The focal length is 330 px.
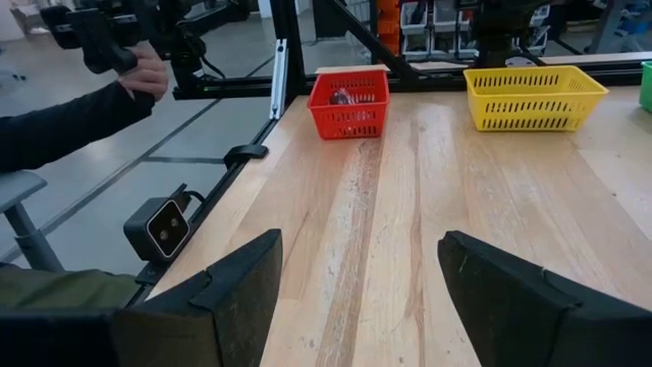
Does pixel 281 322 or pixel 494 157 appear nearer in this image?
pixel 281 322

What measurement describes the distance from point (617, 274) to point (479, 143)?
225mm

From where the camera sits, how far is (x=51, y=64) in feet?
12.894

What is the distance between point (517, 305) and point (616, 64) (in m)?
0.720

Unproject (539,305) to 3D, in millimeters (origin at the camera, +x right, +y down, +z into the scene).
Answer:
(41, 23, 63)

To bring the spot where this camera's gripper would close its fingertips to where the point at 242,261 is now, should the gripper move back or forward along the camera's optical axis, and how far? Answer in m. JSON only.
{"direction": "back", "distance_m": 0.028}

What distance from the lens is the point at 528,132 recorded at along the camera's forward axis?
45.2cm

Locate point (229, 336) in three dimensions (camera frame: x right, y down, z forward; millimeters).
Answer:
(-19, 30, 66)

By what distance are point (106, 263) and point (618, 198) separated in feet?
5.451

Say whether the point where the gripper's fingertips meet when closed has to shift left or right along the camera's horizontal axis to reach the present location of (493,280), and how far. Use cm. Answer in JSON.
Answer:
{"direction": "right", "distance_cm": 2.8}

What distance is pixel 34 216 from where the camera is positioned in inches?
68.73

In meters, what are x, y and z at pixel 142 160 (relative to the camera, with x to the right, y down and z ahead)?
(-1.199, -0.175, 2.151)

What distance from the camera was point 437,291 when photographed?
0.263 m

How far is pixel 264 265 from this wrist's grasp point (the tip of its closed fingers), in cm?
3.6

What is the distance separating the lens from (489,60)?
1.829ft

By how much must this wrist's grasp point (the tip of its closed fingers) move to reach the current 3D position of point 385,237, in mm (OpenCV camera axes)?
(46, 29, 209)

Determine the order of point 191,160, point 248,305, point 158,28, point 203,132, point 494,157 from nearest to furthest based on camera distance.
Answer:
point 248,305 → point 494,157 → point 158,28 → point 191,160 → point 203,132

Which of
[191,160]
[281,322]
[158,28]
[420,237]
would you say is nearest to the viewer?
[281,322]

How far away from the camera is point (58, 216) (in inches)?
68.02

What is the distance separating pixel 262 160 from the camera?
1.521 ft

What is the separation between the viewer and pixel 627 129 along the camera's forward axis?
42.7 centimetres

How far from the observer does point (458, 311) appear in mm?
94

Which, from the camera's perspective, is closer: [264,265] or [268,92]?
[264,265]

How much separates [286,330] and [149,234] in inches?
5.81

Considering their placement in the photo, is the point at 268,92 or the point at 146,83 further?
the point at 268,92

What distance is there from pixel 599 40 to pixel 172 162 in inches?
105.57

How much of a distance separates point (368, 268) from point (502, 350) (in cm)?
21.6
